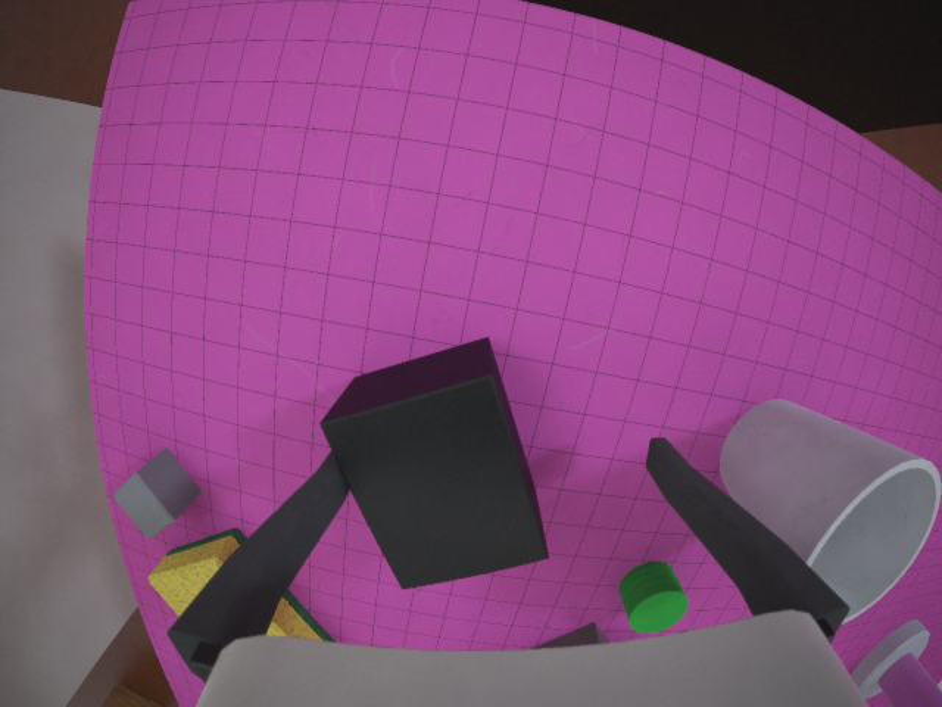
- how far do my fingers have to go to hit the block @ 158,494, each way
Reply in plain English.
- For the tool tip to get to the block @ 158,494, move it 5.7 inches to the left, 1.0 inches down and 0.0 inches back.
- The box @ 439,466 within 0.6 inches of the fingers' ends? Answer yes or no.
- No
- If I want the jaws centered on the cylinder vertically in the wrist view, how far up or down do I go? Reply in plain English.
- In the gripper's frame, the cylinder sits relative to its pointing line, up or down, at 2.9 inches down.
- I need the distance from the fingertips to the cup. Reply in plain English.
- Measured at the fingertips, my distance to the cup is 4.1 inches.
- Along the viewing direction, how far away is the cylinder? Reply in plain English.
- The distance from the camera to the cylinder comes out to 6.9 inches.
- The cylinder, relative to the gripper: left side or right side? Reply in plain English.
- The cylinder lies to the gripper's right.
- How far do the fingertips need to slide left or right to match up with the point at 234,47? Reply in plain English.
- Taken left-right from the claw, the point at 234,47 is located 4.0 inches to the left.
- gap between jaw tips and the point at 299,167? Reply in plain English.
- The point at 299,167 sits 4.9 inches from the gripper's fingertips.
